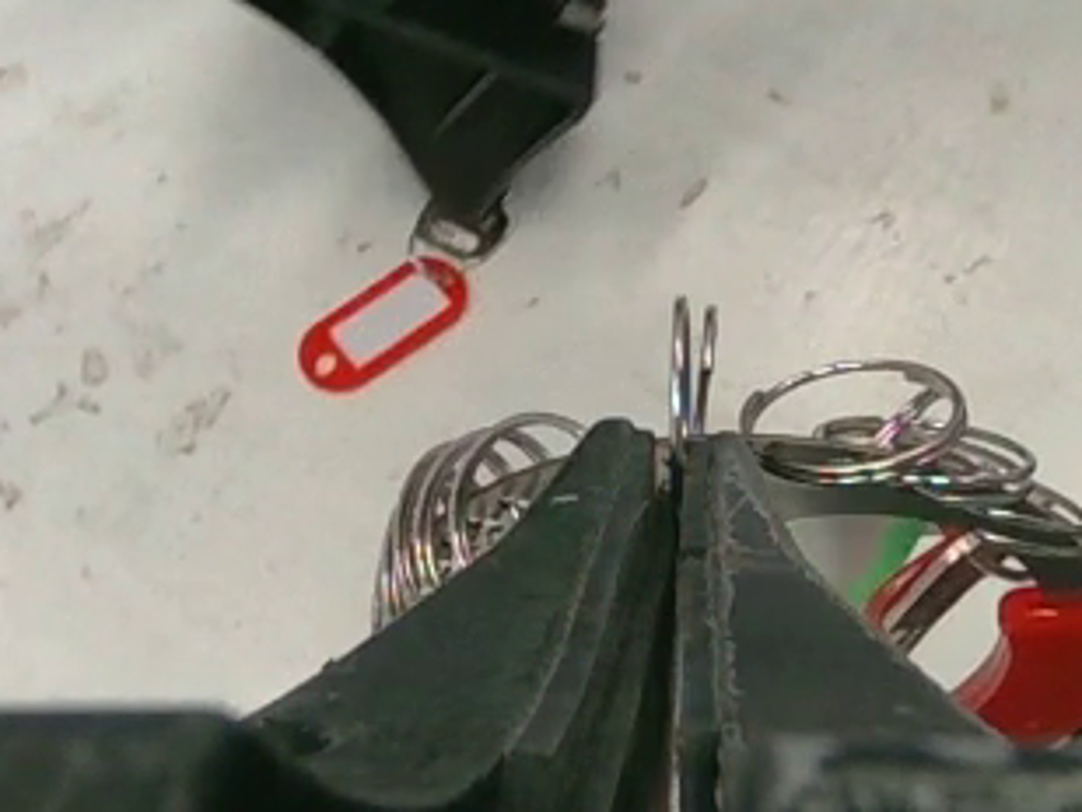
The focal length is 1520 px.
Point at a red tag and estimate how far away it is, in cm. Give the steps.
Position in the image: (411, 302)
Edge pixels: (305, 377), (460, 274)
Size in the image = √((460 - 305)² + (377 - 274)²) = 186 px
Physical size ≈ 4.9 cm
Depth = focal length · physical size / size in the image = 1520 · 4.9 / 186 = 40.0 cm
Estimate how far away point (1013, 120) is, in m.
0.45
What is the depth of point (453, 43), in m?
0.35
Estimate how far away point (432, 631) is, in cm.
9.1
